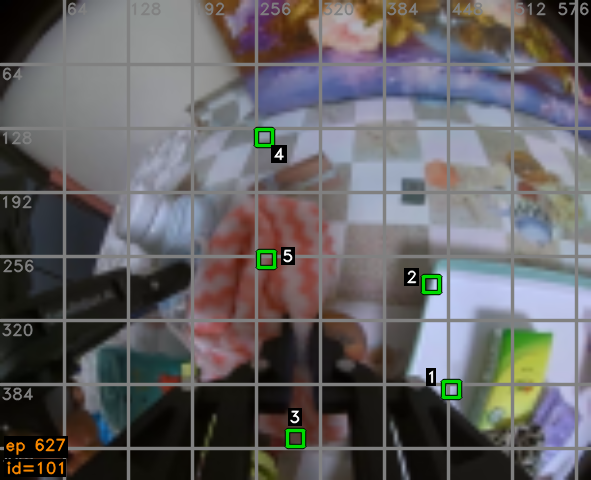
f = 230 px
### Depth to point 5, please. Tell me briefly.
About 12.4 cm from the camera.

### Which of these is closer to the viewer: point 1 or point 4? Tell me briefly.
The closer one is point 1.

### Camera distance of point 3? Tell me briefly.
About 11.0 cm.

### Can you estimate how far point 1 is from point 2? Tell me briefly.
It comes to 7.6 cm.

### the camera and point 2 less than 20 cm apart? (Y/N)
Y

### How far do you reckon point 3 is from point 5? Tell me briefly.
It comes to 11.4 cm.

